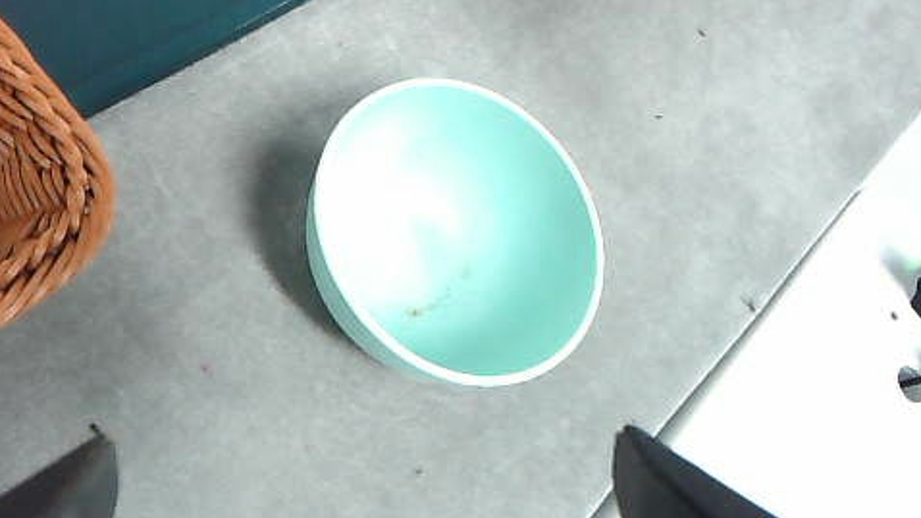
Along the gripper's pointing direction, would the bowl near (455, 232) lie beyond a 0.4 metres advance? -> no
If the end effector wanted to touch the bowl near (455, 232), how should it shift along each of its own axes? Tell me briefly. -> You'd move 0.037 metres right, 0.058 metres down and 0.259 metres forward.
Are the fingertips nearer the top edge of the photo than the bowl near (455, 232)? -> No.
